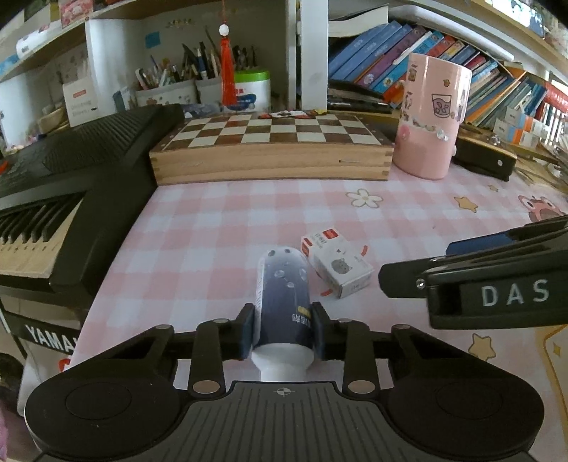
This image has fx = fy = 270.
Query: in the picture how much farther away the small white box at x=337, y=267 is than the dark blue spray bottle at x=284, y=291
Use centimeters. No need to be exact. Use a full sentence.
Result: The additional distance from the camera to the small white box at x=337, y=267, beyond the dark blue spray bottle at x=284, y=291, is 4 centimetres.
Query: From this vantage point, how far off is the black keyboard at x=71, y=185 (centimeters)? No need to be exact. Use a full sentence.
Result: In camera coordinates, the black keyboard at x=71, y=185 has a depth of 26 centimetres.
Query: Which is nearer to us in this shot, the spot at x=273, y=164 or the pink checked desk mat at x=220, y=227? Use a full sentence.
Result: Of the spot at x=273, y=164 and the pink checked desk mat at x=220, y=227, the one in front from the camera's view is the pink checked desk mat at x=220, y=227.
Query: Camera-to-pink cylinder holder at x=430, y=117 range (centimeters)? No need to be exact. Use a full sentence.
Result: The estimated depth of the pink cylinder holder at x=430, y=117 from the camera is 26 centimetres.
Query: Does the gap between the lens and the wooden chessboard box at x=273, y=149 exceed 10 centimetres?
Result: yes
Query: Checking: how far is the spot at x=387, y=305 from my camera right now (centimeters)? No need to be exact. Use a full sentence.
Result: Seen from the camera, the spot at x=387, y=305 lies at a depth of 17 centimetres.
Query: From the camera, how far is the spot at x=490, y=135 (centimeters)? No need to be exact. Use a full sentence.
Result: Looking through the camera, the spot at x=490, y=135 is about 33 centimetres away.
